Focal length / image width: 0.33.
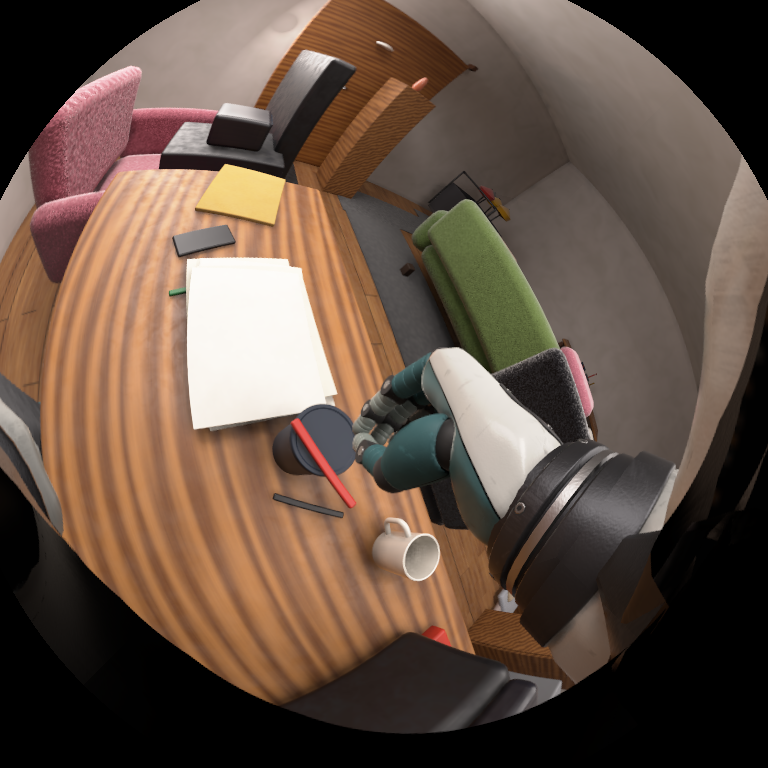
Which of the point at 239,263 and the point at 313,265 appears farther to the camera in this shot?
the point at 313,265

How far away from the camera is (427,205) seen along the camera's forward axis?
342.2cm

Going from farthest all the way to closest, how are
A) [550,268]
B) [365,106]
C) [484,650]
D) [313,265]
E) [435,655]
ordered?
[550,268] > [365,106] > [484,650] > [313,265] > [435,655]

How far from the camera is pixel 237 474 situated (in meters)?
0.332

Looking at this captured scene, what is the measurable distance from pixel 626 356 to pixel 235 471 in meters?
4.589

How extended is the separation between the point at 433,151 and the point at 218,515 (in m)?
3.967

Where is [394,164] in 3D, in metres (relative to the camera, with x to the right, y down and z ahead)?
(0.137, -2.873, 2.491)

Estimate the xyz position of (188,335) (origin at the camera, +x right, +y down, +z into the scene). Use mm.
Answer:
(-312, -77, 321)

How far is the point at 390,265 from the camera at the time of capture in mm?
2140

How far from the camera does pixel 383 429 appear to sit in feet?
0.636

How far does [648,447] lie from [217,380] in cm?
498.1

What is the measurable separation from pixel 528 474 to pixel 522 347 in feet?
5.197

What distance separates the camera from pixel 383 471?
0.121 meters

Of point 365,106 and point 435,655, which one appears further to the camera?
point 365,106

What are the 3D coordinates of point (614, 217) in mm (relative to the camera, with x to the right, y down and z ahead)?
(3666, -2648, 2251)

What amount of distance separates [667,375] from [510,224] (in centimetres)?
373.3

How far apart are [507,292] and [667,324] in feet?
11.391

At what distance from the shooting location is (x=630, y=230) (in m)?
2.081

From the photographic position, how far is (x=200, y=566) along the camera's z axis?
238mm

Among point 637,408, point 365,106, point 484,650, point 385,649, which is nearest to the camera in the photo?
point 385,649

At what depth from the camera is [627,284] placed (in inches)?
95.53

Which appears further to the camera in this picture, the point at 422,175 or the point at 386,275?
the point at 422,175

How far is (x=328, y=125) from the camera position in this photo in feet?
5.314
